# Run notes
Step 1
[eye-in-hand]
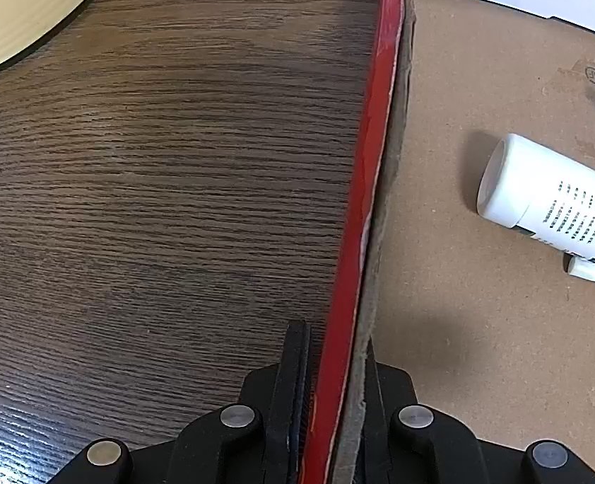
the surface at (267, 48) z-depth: 6.2 inches
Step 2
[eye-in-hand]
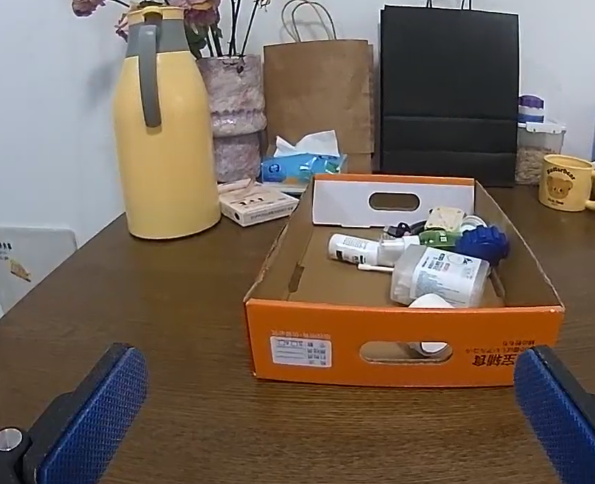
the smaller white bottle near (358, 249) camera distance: 18.5 inches
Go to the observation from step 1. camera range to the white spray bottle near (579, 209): 4.3 inches
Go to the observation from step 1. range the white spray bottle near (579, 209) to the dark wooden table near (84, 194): 6.4 inches
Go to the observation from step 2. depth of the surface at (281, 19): 30.5 inches
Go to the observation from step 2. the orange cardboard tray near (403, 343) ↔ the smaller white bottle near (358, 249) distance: 7.2 inches
